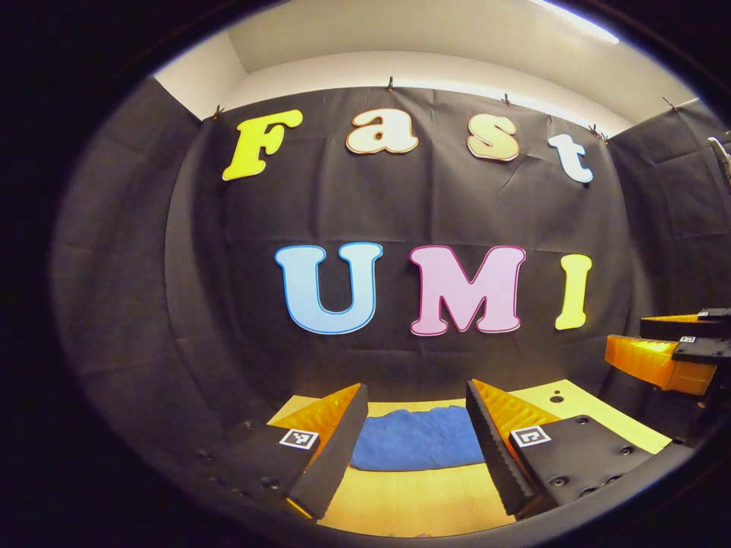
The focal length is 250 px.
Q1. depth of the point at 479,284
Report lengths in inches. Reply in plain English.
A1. Measured from the camera, the point at 479,284 is 24.4 inches away.

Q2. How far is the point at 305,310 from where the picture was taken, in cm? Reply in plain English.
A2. Relative to the camera, the point at 305,310 sits at a depth of 72.4 centimetres.

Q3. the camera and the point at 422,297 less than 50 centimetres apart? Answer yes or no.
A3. no

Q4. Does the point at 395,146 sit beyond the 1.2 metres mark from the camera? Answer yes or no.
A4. no

